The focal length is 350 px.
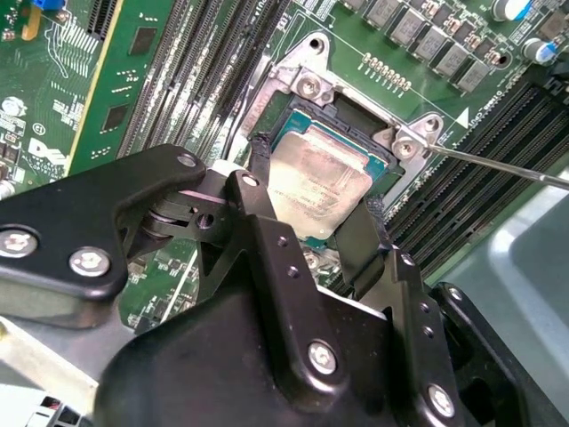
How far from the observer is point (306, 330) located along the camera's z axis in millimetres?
65

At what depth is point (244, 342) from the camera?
0.064 m

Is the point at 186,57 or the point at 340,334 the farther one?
the point at 186,57

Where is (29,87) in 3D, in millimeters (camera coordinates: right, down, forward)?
(-101, -49, 139)

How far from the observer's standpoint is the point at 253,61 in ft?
0.427

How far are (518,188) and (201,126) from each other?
0.456ft

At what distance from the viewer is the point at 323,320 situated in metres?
0.069

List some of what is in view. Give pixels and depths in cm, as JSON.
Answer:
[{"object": "thin straight metal locking lever", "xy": [498, 164], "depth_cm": 11.4}]

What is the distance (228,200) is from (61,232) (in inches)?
1.96

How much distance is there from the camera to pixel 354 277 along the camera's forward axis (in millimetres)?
135

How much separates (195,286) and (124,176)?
0.393ft

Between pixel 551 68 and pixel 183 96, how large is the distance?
0.133m

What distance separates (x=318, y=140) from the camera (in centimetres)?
14.0

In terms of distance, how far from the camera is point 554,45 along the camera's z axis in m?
0.122

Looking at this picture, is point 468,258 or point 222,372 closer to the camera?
point 222,372

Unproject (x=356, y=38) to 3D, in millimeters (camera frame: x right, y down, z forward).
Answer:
(26, -62, 126)

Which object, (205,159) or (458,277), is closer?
(205,159)

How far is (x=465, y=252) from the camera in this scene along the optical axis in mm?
174
